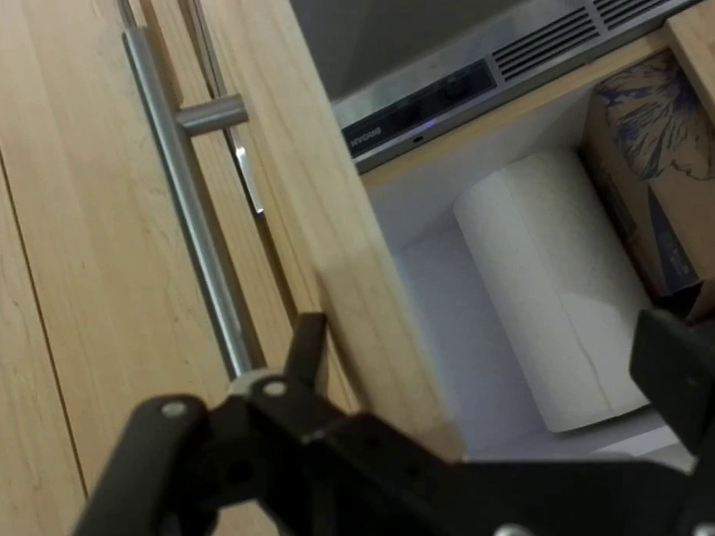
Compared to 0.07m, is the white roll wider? Yes.
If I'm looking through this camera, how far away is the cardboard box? The cardboard box has a depth from the camera of 0.455m.
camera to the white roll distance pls Measured from the camera, the white roll is 0.591m away.
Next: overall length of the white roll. The true length of the white roll, not its pixel size, is 0.277m.
